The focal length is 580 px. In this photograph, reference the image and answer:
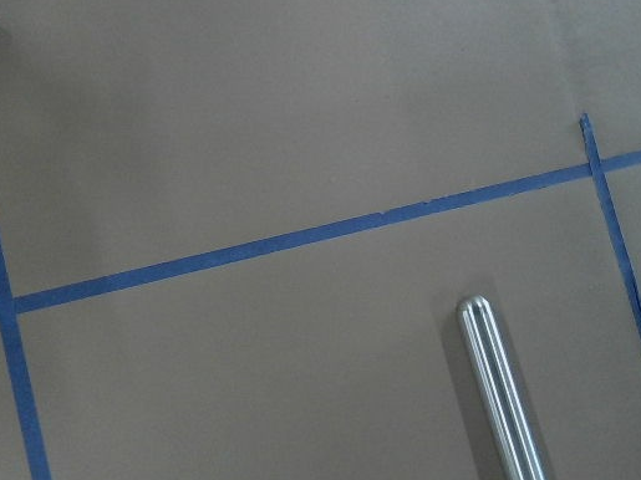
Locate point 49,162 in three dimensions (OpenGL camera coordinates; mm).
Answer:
(-163, 47, -357)

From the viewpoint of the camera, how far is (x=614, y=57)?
426 millimetres

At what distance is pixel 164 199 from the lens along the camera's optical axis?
0.365 meters

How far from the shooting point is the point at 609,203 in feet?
1.352

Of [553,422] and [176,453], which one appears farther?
[553,422]

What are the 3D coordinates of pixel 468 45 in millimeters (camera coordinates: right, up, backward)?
(106, 140, -409)

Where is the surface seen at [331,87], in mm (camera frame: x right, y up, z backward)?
(8, 103, -390)

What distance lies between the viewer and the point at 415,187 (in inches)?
15.39

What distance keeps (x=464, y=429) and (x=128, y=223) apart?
0.252 m

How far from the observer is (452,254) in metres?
0.389

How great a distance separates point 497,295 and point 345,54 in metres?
0.195

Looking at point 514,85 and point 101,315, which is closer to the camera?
point 101,315

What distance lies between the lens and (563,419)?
0.388 m

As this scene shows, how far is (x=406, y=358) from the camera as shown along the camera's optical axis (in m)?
0.376

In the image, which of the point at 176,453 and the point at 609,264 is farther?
the point at 609,264

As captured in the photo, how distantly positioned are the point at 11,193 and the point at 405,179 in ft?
0.798

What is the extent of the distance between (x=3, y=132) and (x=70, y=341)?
13.1 cm

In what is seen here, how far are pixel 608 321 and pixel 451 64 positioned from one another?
21.4cm

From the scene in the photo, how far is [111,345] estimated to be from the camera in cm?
35.1

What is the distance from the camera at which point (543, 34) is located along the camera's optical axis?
0.419m

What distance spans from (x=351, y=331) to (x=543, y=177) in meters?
0.177
